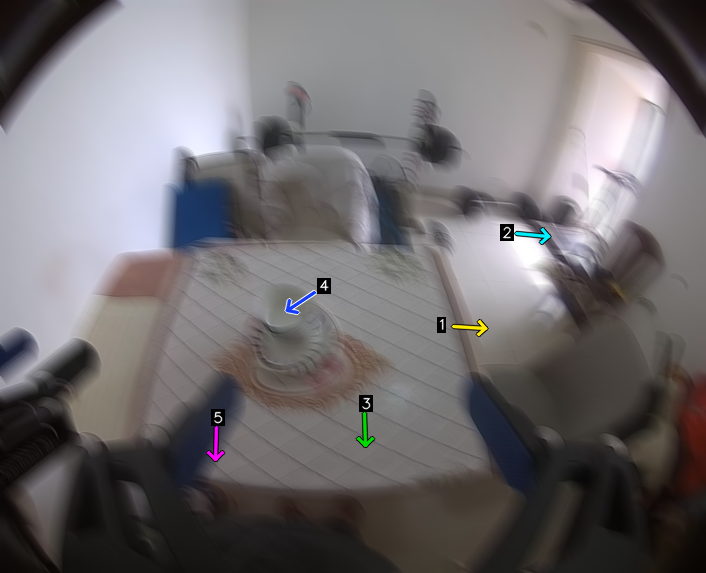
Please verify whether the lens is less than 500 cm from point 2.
yes

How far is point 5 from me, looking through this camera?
It's roughly 44 cm from the lens.

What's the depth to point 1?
It's roughly 157 cm from the lens.

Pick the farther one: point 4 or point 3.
Point 4 lies farther out.

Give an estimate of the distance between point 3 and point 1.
It's about 136 cm.

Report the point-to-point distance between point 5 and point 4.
Estimated: 37 cm.

